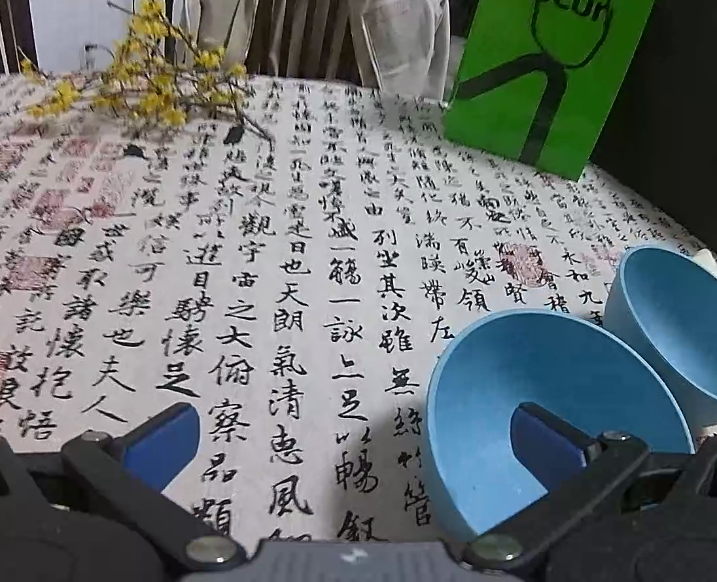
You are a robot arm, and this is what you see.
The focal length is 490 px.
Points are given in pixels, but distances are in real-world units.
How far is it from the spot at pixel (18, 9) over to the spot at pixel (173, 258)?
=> 1005 mm
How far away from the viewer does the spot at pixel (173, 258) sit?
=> 335 mm
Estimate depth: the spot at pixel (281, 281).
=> 340 mm
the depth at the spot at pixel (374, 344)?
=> 316 mm
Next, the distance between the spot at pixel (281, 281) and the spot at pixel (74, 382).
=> 157 mm
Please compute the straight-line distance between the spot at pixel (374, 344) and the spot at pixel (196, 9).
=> 1027 mm
